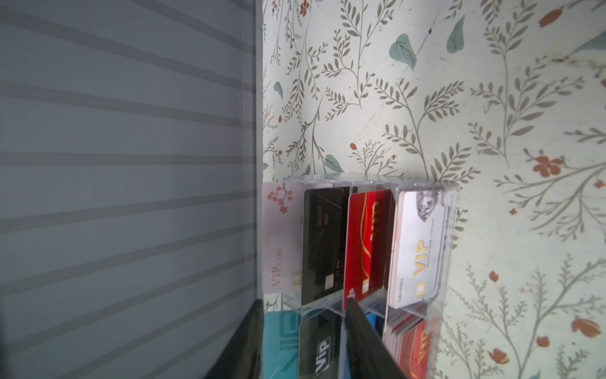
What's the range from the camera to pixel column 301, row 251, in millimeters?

160 mm

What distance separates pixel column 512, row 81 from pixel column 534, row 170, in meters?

0.059 m

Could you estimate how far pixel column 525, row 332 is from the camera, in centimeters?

15.2 cm

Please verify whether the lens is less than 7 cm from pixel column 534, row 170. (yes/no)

no

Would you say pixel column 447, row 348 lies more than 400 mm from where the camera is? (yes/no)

no

